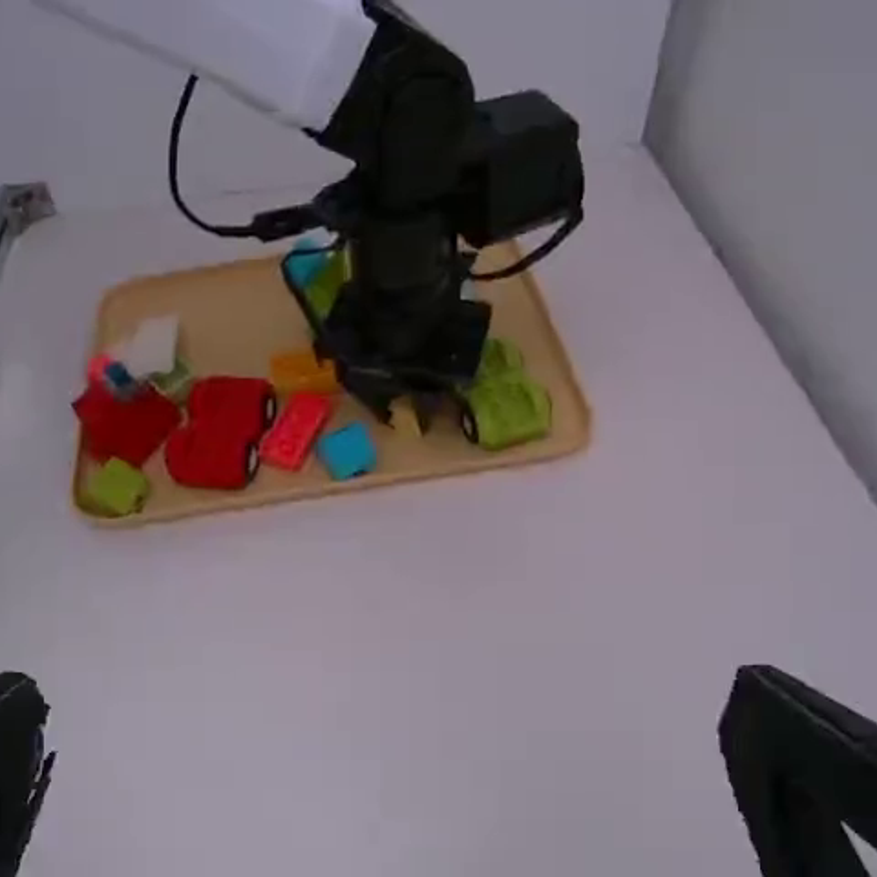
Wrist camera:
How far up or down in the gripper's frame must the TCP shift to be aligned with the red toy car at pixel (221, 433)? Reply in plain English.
You'd move 14.2 centimeters down.

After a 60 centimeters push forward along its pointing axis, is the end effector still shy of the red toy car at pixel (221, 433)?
No

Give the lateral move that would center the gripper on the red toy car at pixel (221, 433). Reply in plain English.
Close to 11.7 centimeters left.

